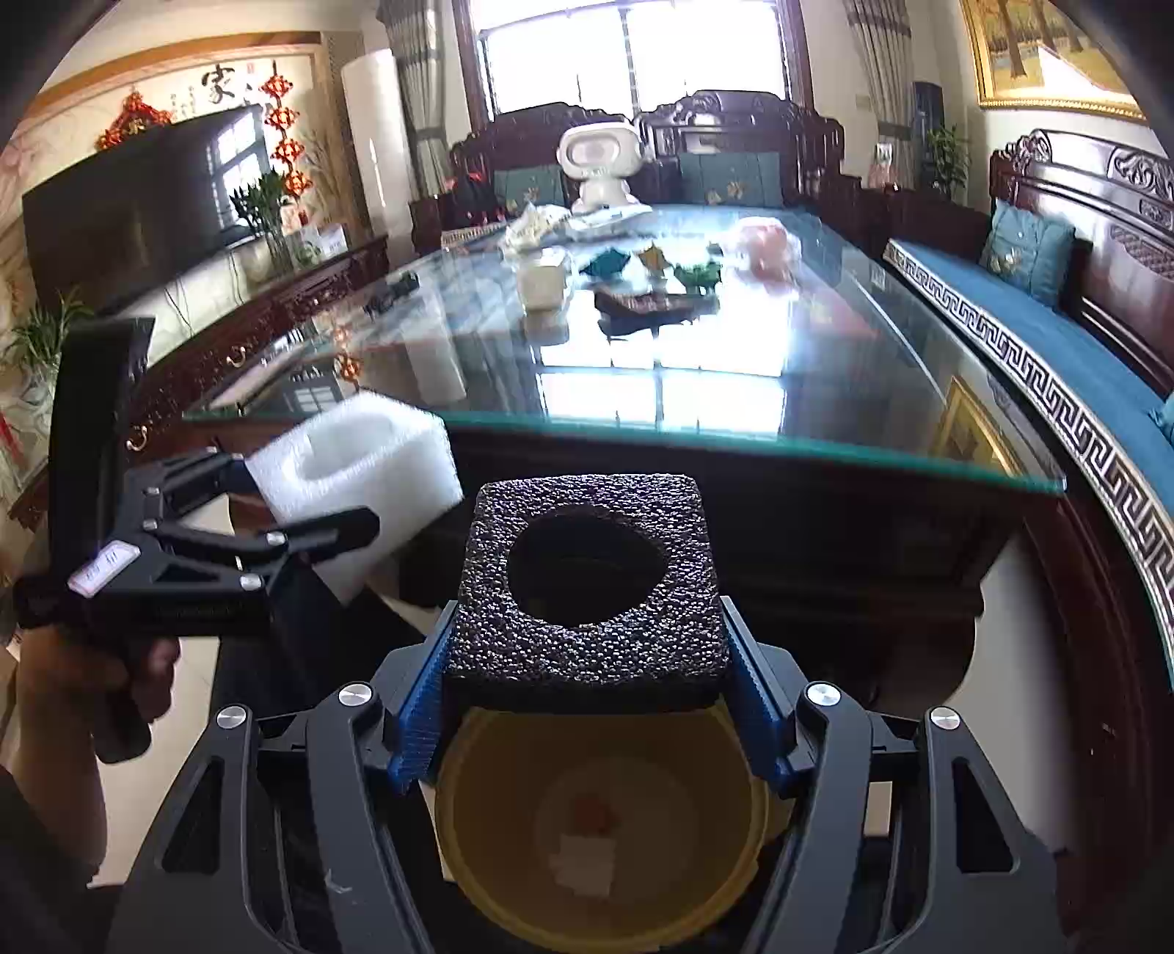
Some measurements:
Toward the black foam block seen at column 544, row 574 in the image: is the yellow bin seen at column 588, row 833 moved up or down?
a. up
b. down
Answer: a. up
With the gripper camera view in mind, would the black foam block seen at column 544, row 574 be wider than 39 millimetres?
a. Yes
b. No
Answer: a. Yes
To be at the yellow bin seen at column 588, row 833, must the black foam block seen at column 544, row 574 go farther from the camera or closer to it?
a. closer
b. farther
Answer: b. farther
